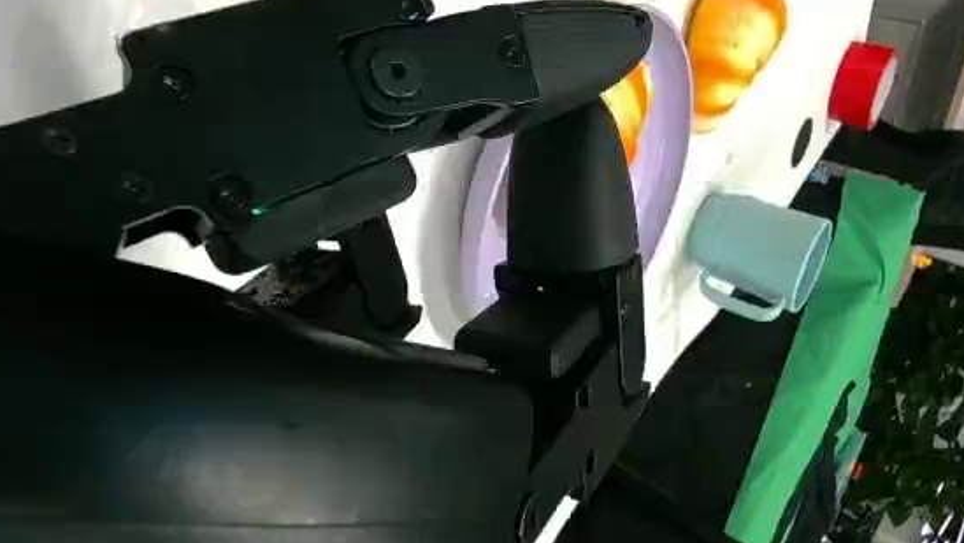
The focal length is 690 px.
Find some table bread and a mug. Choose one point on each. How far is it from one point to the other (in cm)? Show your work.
Table bread: pixel (736, 25), depth ≈ 41.5 cm
Mug: pixel (762, 257), depth ≈ 52.6 cm
Gap across the image ≈ 15.2 cm
Depth gap = 52.6 - 41.5 = 11.1 cm
Total distance = √(gap across the image² + depth gap²) = √(15.2² + 11.1²) = 18.8 cm
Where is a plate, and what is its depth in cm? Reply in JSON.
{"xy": [482, 201], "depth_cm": 28.5}
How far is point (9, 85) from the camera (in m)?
0.160
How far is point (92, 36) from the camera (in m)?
0.170
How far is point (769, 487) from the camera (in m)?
0.903
